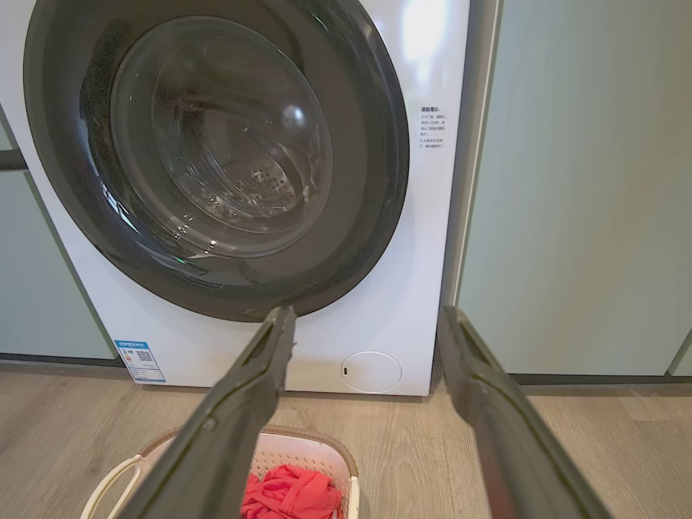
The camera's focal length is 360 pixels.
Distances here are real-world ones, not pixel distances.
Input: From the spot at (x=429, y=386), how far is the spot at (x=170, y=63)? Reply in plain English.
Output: The vector from the spot at (x=429, y=386) to the spot at (x=170, y=63) has a length of 65.0 centimetres.
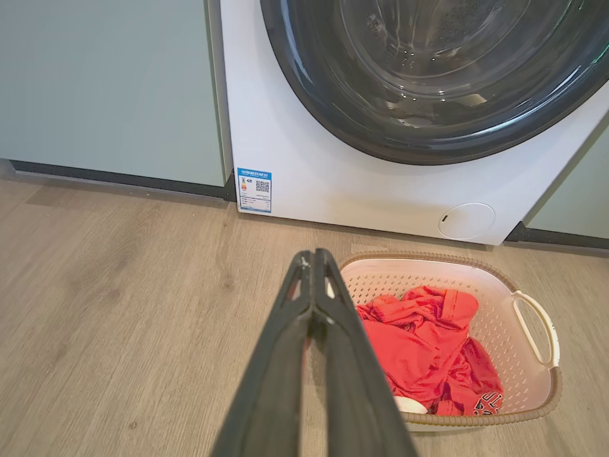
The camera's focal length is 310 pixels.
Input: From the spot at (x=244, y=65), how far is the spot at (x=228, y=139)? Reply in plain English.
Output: The vector from the spot at (x=244, y=65) to the spot at (x=228, y=139) has a length of 15.2 centimetres.
